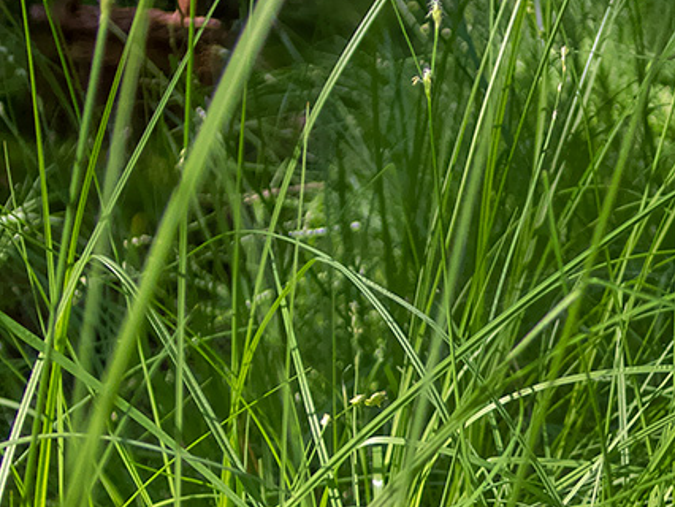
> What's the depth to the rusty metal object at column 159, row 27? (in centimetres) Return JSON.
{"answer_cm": 324}
